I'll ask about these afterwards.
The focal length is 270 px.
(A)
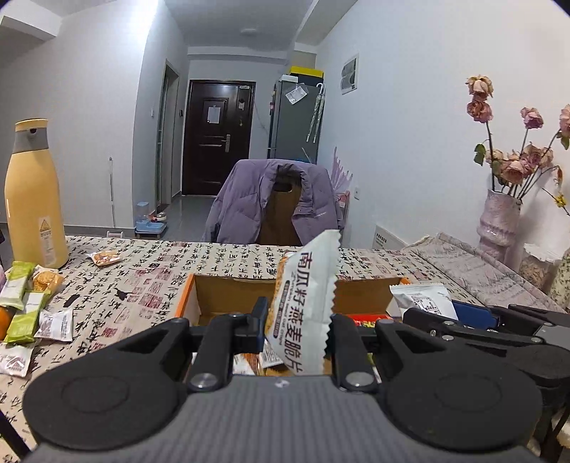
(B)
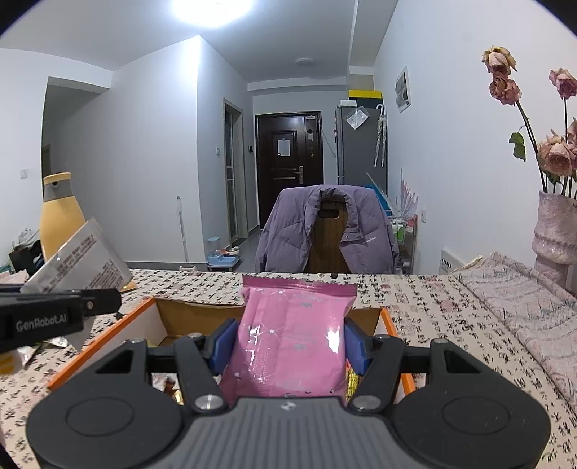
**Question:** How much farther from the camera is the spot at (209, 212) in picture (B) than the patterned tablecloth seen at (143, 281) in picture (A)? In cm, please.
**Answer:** 249.5

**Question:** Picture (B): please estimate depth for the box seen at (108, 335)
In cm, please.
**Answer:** 26.0

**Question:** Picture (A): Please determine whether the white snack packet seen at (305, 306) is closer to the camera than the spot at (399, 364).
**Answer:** No.

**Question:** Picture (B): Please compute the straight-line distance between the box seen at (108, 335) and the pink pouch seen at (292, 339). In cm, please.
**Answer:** 26.3

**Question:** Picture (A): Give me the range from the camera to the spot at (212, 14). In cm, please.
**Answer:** 243.6

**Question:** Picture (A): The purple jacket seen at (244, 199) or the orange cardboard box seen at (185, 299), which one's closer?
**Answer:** orange cardboard box

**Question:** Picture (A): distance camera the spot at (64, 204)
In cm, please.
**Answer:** 220.7

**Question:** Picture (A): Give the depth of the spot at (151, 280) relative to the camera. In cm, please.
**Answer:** 43.8

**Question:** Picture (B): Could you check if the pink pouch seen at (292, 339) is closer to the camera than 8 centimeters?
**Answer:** No.

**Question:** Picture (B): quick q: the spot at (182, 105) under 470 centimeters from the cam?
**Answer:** Yes.

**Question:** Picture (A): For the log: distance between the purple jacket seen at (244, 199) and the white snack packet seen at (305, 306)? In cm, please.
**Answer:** 109.0

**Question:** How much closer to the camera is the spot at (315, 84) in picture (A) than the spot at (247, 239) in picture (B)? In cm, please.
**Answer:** 140.4

